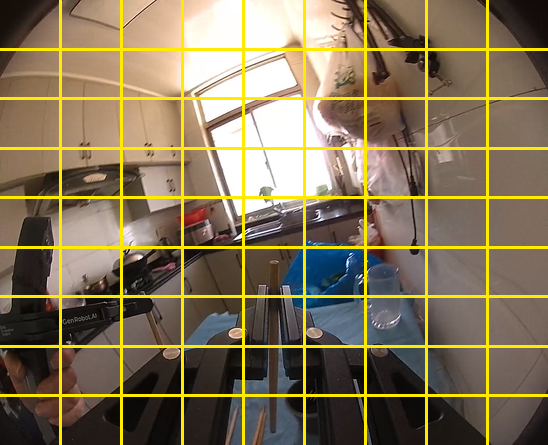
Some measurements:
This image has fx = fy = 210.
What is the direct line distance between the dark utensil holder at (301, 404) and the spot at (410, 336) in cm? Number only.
29.8
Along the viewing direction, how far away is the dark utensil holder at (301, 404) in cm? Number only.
26.6
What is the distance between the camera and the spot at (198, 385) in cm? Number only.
5.2
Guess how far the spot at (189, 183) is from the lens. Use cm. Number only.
221.6
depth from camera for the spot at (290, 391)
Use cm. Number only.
26.9
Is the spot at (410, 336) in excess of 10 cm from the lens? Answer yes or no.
Yes.
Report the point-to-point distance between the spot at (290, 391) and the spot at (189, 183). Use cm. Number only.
232.7
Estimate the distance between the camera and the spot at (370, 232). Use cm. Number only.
116.1
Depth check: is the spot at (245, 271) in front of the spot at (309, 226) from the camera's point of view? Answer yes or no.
No.
